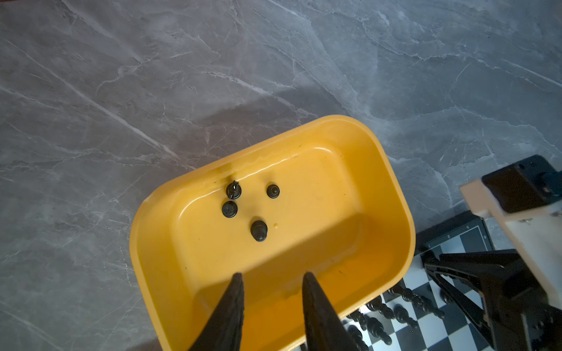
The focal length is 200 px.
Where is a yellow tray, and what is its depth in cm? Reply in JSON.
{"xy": [338, 217], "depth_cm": 24.9}
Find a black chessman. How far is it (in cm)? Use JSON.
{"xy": [401, 312], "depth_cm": 22.9}
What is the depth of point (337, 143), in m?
0.241
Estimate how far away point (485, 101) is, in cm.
30.6
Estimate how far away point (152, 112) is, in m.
0.236
